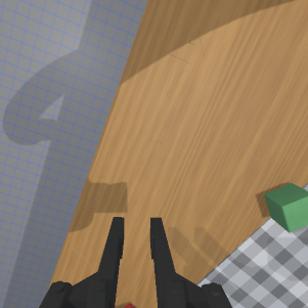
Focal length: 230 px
> The block @ x=292, y=207: how far in front of the fingers, along the direction the hand points in millimetres? Reply in plain English.
44 millimetres more.
> Compute the lateral displacement of the block @ x=292, y=207 from the center of the fingertips. In millimetres, please. Reply in plain English.
I'd say 124 millimetres to the right.
